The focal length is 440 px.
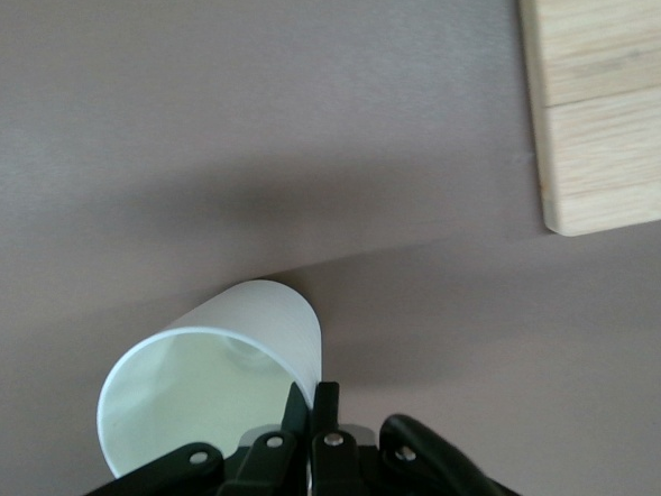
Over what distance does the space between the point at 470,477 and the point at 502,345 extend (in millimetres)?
126

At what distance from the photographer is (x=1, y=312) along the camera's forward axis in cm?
22.4

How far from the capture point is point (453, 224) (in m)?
0.199

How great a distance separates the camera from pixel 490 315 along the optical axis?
209 millimetres

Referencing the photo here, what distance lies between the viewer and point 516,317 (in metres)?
0.208

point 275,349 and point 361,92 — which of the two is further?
point 361,92

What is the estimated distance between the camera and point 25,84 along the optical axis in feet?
0.637

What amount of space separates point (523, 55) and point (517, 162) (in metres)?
0.044

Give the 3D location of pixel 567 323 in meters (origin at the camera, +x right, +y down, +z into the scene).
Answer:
(0.115, 0.037, 0.207)

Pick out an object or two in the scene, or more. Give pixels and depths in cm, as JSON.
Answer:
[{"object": "cup", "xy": [204, 378], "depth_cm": 19.7}]

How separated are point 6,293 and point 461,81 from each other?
9.52 inches

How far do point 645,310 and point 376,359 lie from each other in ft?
0.433

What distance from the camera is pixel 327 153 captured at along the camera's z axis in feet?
0.636

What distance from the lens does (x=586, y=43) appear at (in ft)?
0.546

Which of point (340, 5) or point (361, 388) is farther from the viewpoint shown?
point (361, 388)

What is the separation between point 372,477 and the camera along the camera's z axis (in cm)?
10.7

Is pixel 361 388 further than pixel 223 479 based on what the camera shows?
Yes

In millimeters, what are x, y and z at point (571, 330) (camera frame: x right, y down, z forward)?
(118, 40, 208)
